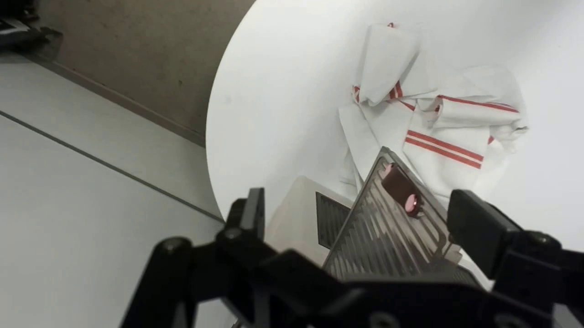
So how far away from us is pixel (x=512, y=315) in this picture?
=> Approx. 74 mm
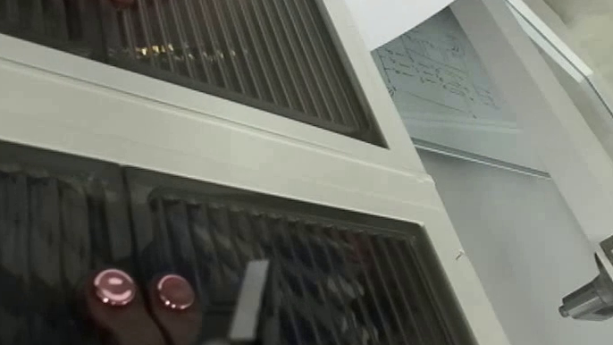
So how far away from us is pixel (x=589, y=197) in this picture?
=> Approx. 733 mm
